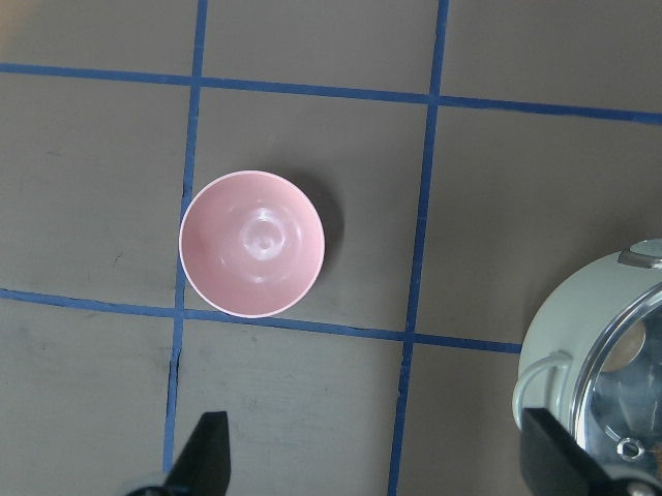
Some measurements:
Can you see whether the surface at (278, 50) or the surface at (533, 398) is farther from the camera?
The surface at (278, 50) is further.

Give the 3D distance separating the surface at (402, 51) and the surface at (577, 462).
My estimate is 43.0 centimetres.

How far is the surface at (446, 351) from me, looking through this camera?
Around 48.2 centimetres.

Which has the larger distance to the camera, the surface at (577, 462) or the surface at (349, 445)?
The surface at (349, 445) is farther.

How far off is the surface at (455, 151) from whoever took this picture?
47.0 centimetres.

